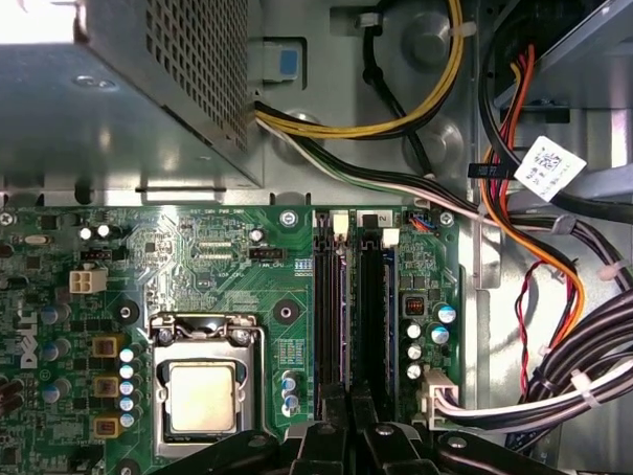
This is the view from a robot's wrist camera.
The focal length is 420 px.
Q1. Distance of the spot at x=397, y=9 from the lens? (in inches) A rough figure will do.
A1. About 8in.

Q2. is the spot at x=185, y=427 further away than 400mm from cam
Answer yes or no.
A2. No

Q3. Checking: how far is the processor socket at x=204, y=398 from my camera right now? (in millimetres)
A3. Approximately 186mm.

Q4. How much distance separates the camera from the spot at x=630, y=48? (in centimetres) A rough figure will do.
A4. I'd say 13cm.

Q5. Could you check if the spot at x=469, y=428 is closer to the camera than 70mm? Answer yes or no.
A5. No

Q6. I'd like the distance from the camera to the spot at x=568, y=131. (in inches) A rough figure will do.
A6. About 8in.

